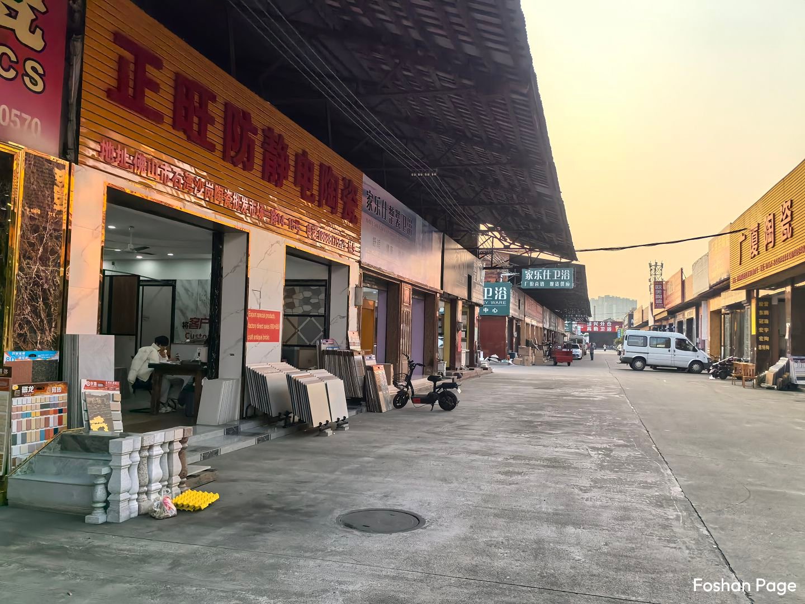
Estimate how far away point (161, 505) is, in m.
4.359
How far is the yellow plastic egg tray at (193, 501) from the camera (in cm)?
460.2
